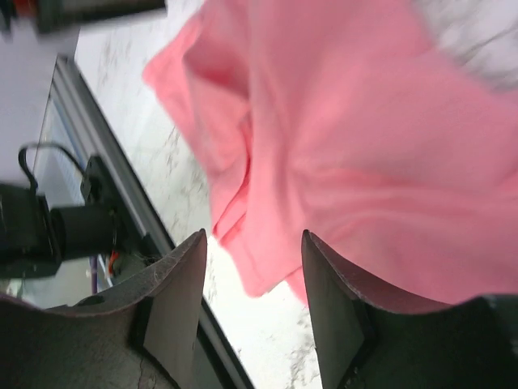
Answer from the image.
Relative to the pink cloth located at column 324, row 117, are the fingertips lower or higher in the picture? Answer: Lower.
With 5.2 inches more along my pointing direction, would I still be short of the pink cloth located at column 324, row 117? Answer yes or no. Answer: No.
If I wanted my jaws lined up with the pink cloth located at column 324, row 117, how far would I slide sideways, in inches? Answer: 1.6 inches right.
